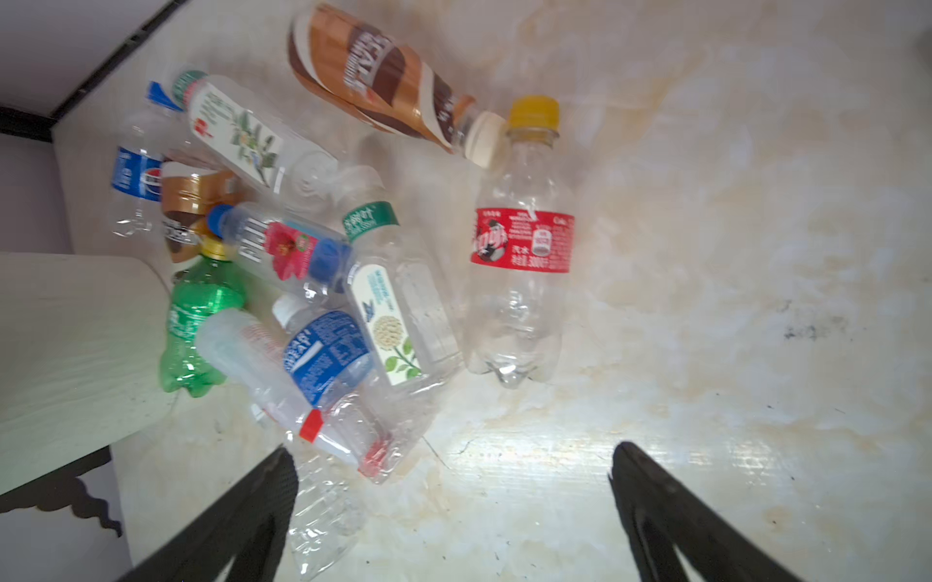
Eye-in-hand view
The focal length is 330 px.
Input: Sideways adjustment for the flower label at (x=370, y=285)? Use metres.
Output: Should be 0.053 metres to the left.
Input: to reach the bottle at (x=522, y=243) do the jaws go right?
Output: yes
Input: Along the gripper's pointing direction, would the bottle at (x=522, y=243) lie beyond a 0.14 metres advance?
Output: no
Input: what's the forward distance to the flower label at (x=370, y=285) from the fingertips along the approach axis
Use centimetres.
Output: About 13.5 centimetres, forward only.
